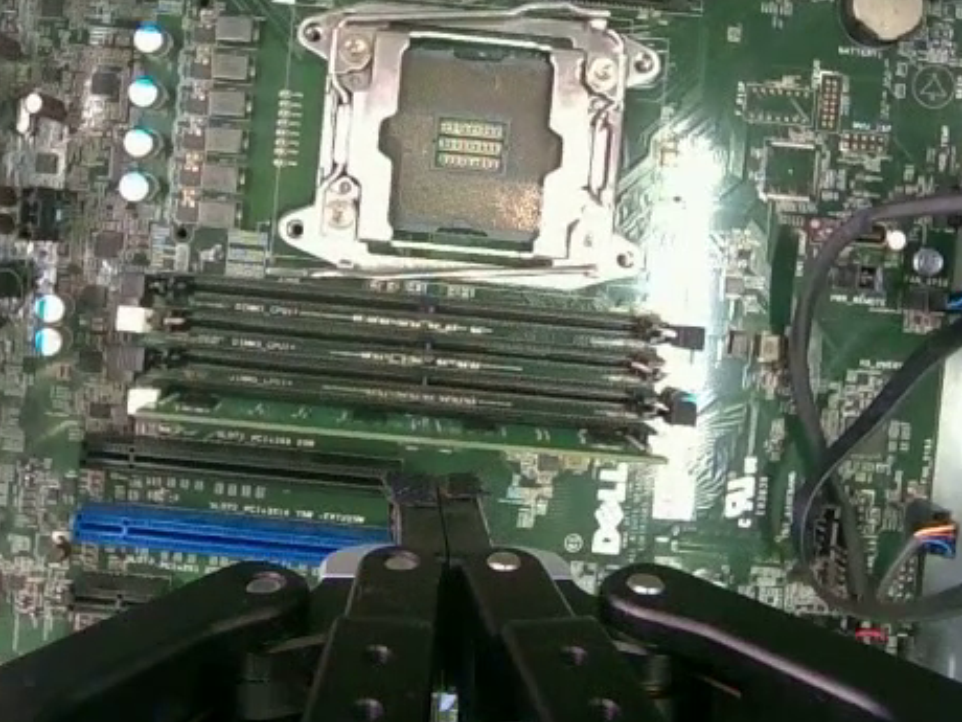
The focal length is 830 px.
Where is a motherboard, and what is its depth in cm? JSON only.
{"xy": [410, 145], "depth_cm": 23.3}
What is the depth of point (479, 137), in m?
0.234
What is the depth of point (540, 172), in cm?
23.3
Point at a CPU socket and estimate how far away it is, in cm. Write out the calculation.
Location: (471, 141)
Endpoints: (323, 133), (620, 149)
Apparent size = sqrt((620 - 323)**2 + (149 - 133)**2) = 297 px
Actual size ~ 8.4 cm
Depth = focal length * actual size / apparent size = 830 * 8.4 / 297 = 23.5 cm
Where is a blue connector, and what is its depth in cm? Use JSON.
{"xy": [132, 526], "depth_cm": 22.9}
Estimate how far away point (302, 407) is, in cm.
23.7
